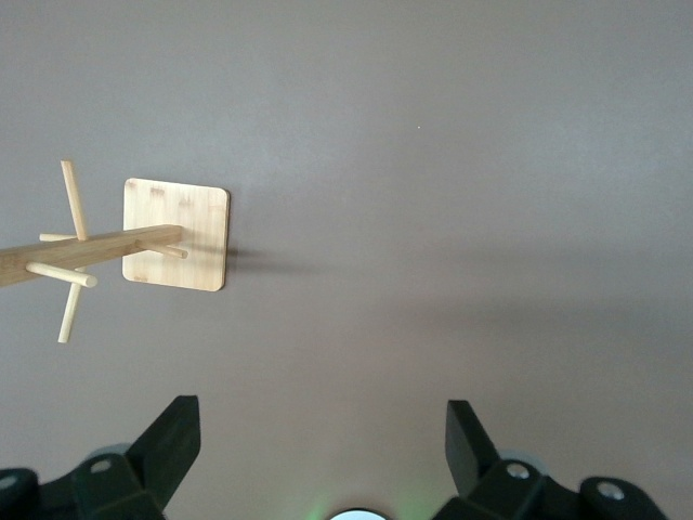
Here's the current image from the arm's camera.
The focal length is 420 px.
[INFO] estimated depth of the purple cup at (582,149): Not in this picture
[INFO] table in frame: True
